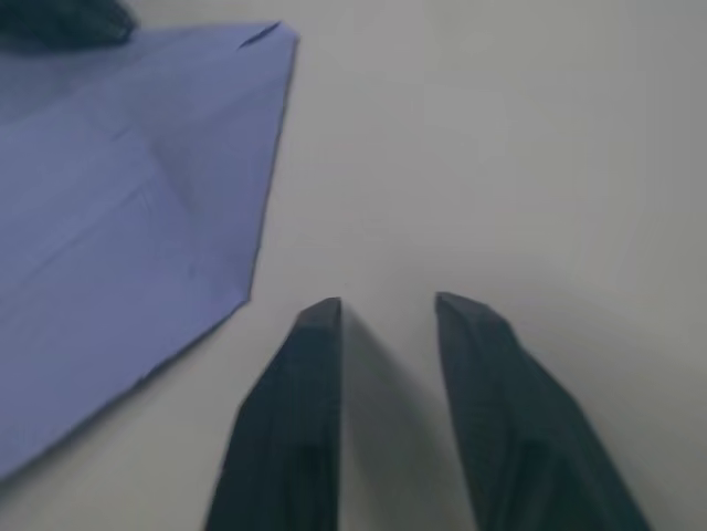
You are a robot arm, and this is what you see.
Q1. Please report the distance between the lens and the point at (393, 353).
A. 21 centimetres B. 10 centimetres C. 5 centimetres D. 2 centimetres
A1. B

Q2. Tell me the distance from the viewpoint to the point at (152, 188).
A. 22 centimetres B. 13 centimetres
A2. B

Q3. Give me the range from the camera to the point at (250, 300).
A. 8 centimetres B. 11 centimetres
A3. B

